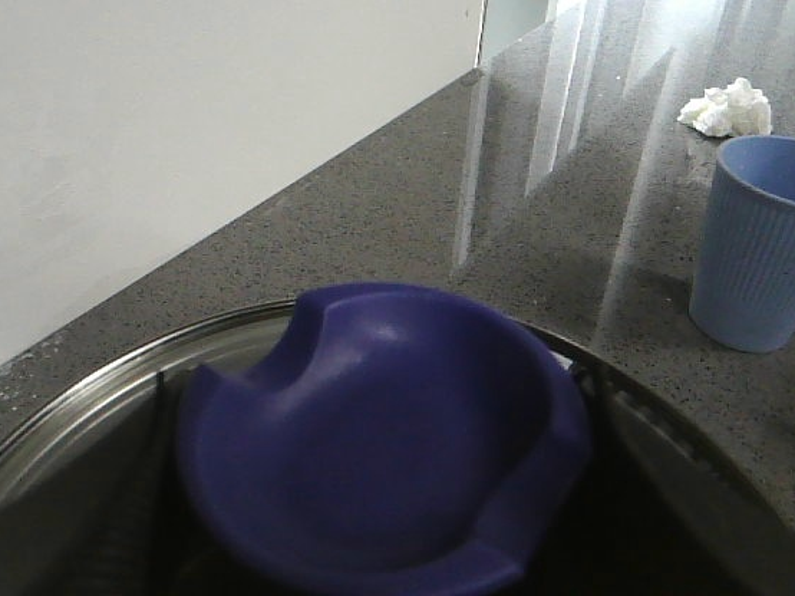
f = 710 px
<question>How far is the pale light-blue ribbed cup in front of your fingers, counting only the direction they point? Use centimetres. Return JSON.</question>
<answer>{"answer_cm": 22.4}</answer>
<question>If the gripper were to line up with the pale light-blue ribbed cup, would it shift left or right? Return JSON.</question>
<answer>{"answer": "right"}</answer>
